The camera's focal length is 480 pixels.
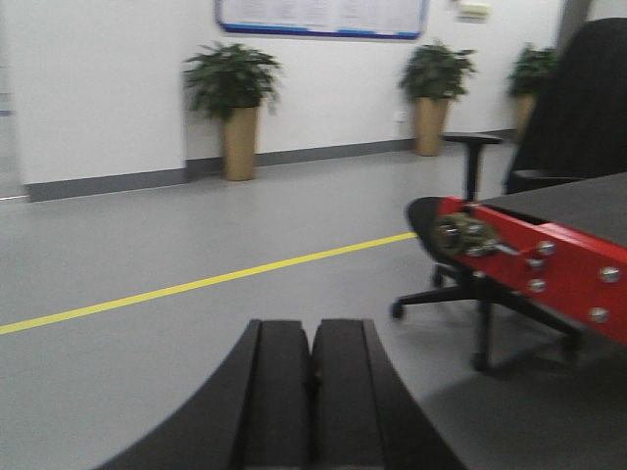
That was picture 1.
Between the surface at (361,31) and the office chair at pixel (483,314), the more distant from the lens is the surface at (361,31).
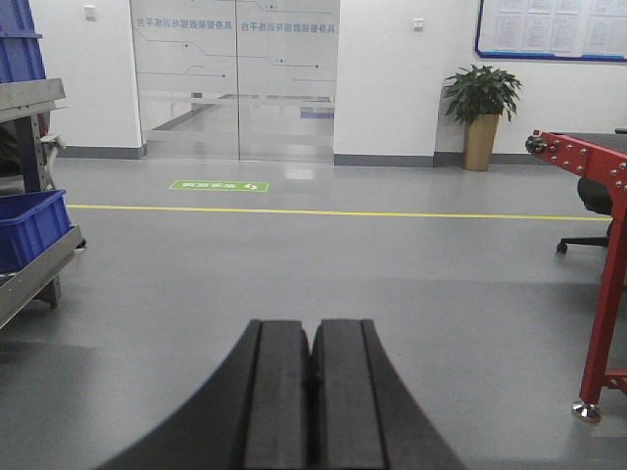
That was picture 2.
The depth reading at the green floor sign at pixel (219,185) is 3.8 m.
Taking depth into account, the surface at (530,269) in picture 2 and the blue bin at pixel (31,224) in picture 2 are 2.2 m apart.
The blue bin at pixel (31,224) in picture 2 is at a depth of 1.6 m.
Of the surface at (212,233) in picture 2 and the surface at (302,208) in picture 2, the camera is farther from the surface at (302,208) in picture 2.
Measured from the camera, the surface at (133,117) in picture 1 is 3.1 m away.
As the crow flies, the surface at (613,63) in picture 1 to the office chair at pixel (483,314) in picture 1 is 0.9 m.
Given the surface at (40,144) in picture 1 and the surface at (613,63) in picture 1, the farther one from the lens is the surface at (40,144) in picture 1.
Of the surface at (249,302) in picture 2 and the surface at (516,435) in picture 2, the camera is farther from the surface at (249,302) in picture 2.
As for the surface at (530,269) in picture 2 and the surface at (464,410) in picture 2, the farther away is the surface at (530,269) in picture 2.
